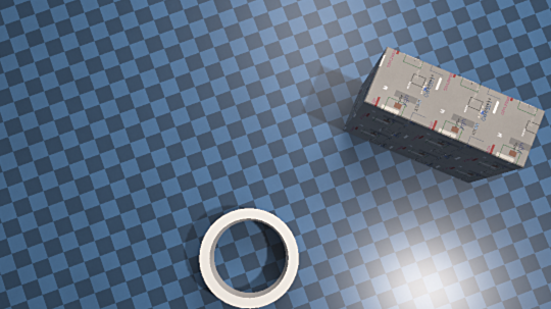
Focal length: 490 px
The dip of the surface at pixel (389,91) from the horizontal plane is 0°.
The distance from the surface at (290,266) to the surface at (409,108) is 18.0 cm.
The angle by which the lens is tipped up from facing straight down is 10°.
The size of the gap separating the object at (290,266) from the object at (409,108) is 12.0 cm.
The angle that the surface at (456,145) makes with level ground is 89°.
